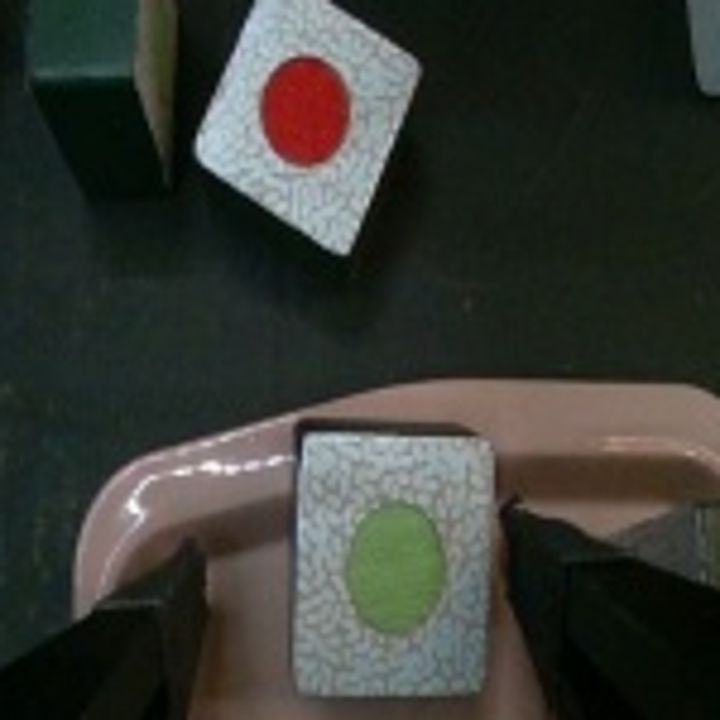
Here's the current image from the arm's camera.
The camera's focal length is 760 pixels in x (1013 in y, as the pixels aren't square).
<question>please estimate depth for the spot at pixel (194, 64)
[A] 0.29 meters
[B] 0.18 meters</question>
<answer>B</answer>
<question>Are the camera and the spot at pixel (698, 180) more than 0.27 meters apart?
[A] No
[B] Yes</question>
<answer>A</answer>
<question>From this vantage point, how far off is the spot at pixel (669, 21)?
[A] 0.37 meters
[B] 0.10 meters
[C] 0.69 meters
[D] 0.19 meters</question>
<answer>D</answer>
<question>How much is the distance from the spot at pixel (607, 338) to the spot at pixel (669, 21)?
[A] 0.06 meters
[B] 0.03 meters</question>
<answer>A</answer>
